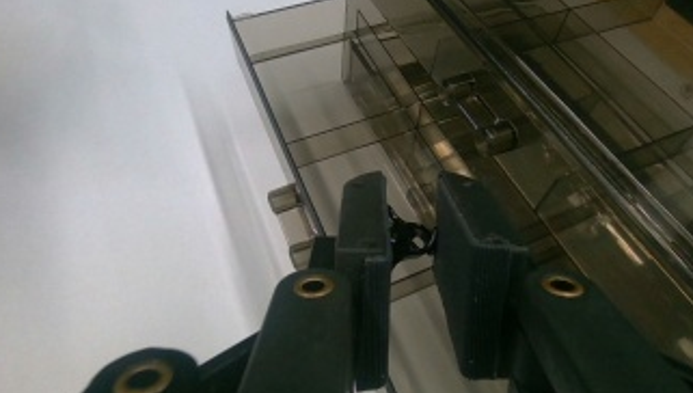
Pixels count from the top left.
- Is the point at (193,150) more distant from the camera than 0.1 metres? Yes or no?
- yes
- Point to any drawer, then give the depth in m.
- (335,106), 0.280 metres
